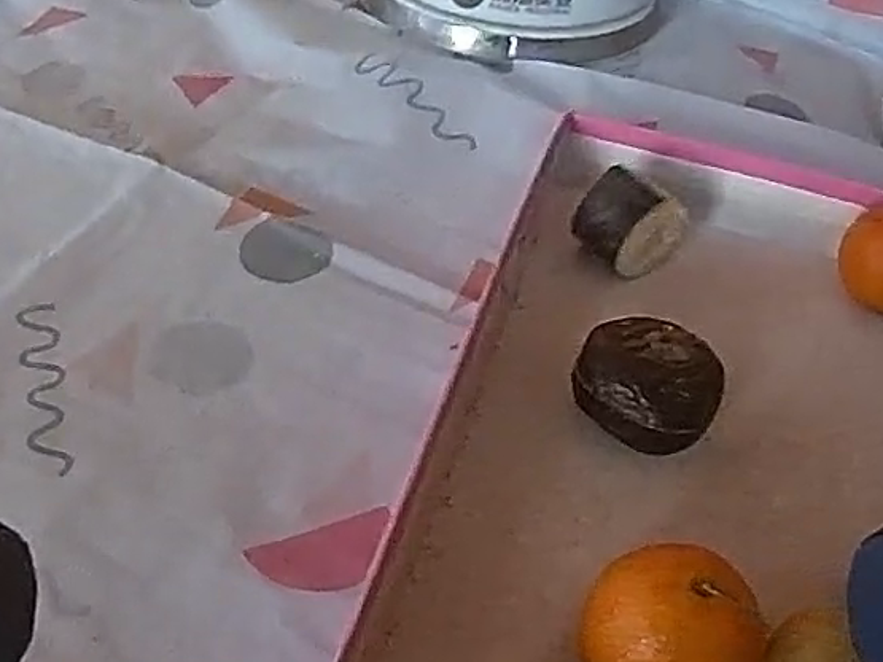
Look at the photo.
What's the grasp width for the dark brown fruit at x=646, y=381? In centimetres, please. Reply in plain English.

I'd put it at 4.1 cm.

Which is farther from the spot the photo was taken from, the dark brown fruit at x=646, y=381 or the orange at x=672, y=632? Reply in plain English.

the dark brown fruit

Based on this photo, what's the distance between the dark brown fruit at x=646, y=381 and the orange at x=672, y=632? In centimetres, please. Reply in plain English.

My estimate is 8.2 cm.

